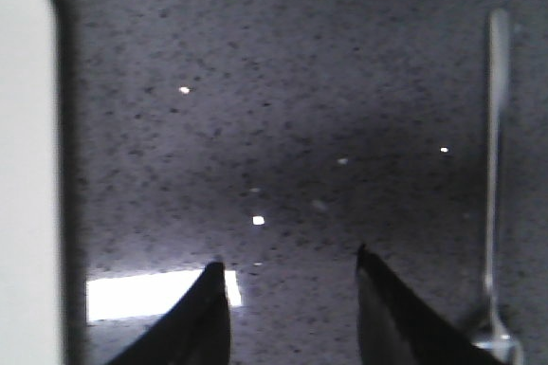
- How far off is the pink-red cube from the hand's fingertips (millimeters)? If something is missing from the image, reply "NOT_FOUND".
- NOT_FOUND
